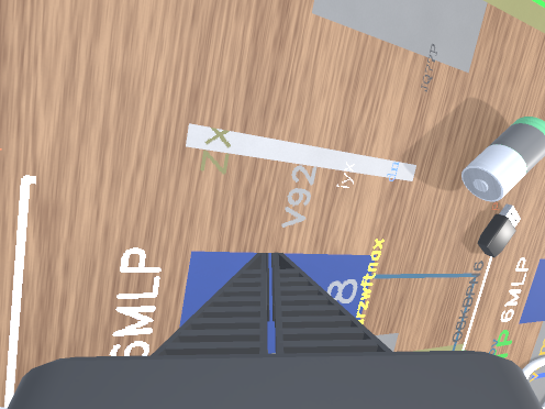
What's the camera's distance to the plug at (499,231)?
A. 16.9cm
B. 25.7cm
B
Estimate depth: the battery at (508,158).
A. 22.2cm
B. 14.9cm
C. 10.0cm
A
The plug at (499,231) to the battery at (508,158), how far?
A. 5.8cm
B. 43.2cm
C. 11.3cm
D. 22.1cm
A
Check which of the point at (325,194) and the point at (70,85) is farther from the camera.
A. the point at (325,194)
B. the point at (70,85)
A
